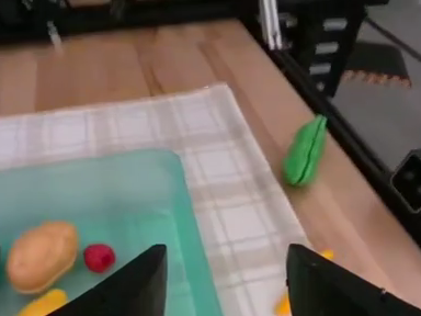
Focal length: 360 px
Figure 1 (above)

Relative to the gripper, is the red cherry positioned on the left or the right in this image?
Left.
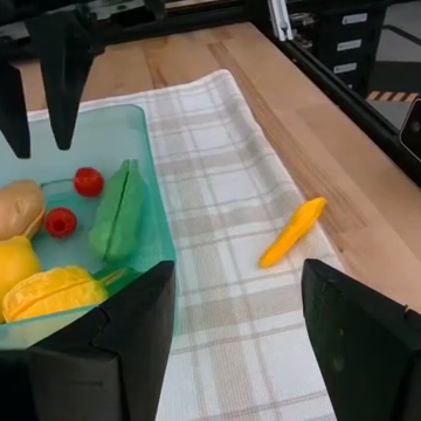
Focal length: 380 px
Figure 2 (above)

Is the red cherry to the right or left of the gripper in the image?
Left.
